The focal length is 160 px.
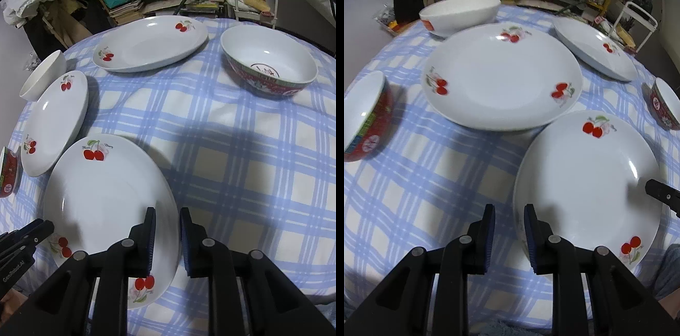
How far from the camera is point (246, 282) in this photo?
5.7 centimetres

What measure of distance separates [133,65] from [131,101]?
7.9cm

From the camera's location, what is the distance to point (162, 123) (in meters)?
0.165

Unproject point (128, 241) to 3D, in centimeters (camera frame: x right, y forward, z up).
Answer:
(-2.2, 8.1, -4.1)

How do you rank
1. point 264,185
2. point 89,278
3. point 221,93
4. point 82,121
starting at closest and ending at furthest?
point 89,278, point 264,185, point 221,93, point 82,121

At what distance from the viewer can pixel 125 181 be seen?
15.4cm

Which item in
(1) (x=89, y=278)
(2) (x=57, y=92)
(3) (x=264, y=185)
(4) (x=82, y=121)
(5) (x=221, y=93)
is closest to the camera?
(1) (x=89, y=278)

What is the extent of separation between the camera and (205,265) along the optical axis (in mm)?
68

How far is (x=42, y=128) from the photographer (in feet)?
0.759

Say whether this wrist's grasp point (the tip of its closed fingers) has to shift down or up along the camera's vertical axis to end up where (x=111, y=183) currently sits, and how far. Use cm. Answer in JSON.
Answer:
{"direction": "up", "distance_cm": 2.3}

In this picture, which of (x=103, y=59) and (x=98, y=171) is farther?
(x=103, y=59)

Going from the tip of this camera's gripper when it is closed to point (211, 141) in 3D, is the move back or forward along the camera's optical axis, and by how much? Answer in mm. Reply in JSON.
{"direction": "forward", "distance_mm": 21}

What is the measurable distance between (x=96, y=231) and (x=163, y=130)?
135 mm

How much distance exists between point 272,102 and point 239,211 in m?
0.125

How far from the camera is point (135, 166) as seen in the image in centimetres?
14.4

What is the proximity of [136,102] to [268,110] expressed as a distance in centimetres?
15.3

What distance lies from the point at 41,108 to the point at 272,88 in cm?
37.2

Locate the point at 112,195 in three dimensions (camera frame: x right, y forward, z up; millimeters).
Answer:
(-58, 158, -29)

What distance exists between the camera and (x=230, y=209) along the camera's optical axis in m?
0.132

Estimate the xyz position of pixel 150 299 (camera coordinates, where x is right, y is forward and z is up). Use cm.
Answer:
(-1.6, 11.0, -12.2)

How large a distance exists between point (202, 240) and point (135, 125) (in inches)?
5.51

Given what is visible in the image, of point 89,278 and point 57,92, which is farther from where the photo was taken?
point 57,92

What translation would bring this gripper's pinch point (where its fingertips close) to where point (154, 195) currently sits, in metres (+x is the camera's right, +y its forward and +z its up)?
(-0.011, 0.006, 0.016)

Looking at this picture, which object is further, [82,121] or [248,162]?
[82,121]

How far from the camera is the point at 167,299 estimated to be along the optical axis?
0.405ft

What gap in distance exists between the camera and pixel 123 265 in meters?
0.063

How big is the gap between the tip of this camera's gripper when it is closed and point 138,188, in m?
0.038
